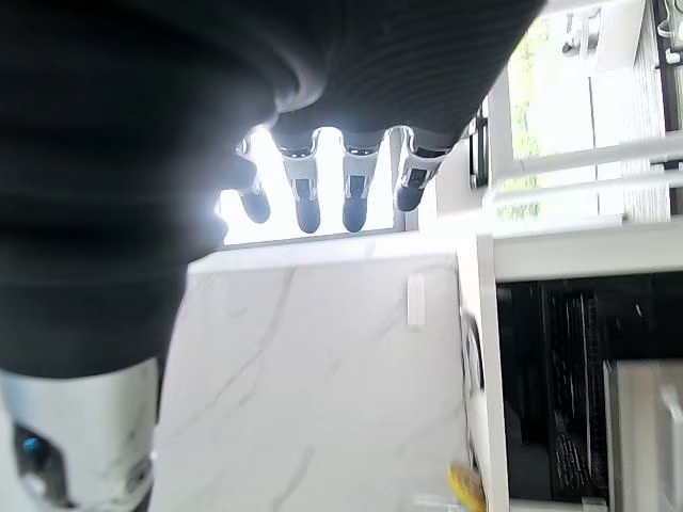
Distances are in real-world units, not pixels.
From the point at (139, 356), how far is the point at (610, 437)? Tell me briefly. roughly 73.1cm
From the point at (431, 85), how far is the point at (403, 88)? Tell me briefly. roughly 0.6cm
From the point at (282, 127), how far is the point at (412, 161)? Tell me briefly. roughly 6.2cm
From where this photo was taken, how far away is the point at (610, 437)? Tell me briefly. Roughly 53.9cm from the viewpoint.
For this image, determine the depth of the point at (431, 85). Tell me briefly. Estimated at 7.6cm.
